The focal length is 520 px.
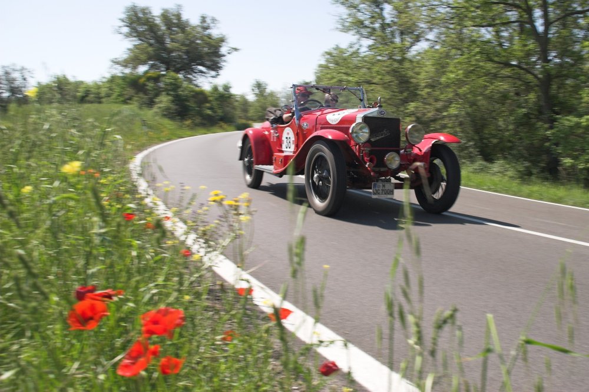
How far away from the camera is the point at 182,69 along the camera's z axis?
51281 millimetres

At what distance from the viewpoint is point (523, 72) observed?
14.3 metres

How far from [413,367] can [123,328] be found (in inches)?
48.5

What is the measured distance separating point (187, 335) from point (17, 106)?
14.1 feet

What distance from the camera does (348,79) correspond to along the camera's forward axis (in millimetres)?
17891

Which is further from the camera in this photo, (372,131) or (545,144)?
(545,144)

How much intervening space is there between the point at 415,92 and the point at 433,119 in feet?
4.59

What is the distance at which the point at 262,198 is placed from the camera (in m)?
8.42

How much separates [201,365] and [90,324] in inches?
27.6

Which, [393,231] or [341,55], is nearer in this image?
[393,231]

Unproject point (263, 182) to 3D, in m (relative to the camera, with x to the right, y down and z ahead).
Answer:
(-0.62, -0.26, 10.39)

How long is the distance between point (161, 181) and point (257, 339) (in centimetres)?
721

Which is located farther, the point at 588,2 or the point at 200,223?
the point at 588,2

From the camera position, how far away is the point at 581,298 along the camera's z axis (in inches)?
155

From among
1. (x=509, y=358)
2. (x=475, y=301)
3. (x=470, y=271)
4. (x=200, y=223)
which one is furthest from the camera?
(x=200, y=223)

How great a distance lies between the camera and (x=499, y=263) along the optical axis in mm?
4824

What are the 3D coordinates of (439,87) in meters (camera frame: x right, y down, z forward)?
(4.62, -3.48, 16.67)

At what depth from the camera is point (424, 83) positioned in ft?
55.9

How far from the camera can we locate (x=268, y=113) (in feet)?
31.3

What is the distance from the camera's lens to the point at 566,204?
9023 mm

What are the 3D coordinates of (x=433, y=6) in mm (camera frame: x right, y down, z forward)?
(3965, -5412, 14898)

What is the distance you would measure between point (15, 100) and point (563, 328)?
17.9 ft

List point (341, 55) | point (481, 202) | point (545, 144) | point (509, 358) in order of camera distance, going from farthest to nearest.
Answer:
1. point (341, 55)
2. point (545, 144)
3. point (481, 202)
4. point (509, 358)
